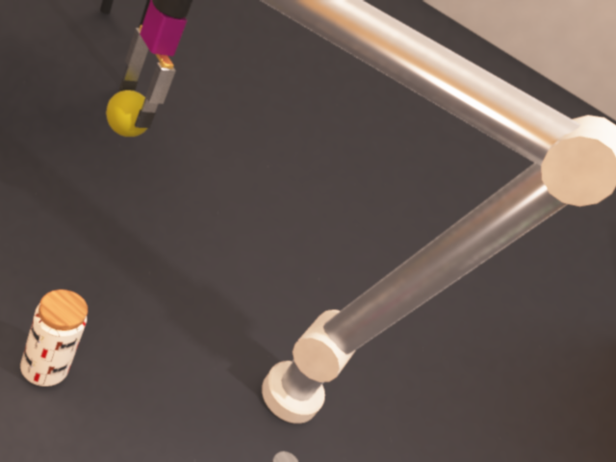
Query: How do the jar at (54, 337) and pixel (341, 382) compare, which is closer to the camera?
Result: the jar at (54, 337)
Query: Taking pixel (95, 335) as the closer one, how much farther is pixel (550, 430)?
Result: roughly 0.3 metres
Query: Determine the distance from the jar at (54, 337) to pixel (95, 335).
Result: roughly 0.2 metres
